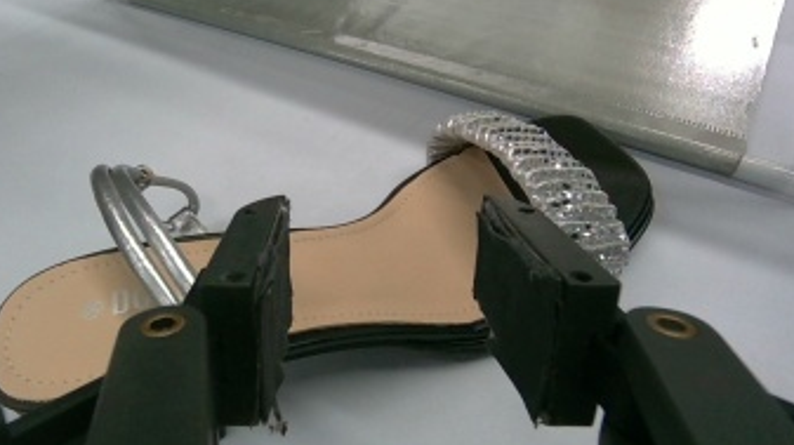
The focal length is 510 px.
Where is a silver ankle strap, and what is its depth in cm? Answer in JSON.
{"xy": [561, 189], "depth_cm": 16.4}
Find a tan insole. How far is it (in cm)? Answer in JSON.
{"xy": [380, 269], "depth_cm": 17.8}
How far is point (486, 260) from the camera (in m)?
0.097
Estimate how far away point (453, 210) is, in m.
0.208
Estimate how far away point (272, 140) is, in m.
0.277
